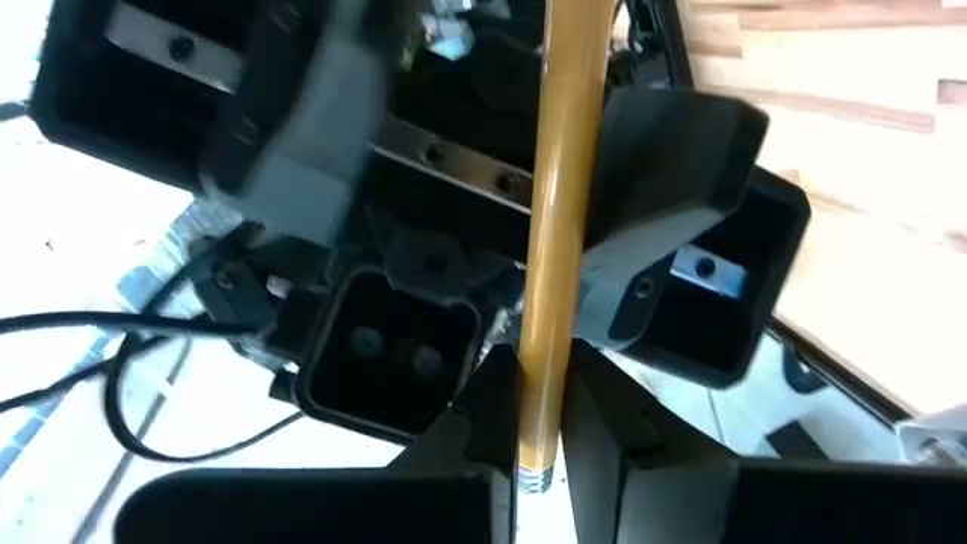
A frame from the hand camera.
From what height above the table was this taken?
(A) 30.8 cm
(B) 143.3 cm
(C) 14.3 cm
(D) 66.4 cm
(A) 30.8 cm
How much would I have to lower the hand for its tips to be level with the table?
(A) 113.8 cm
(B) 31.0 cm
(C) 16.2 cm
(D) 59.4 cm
(B) 31.0 cm
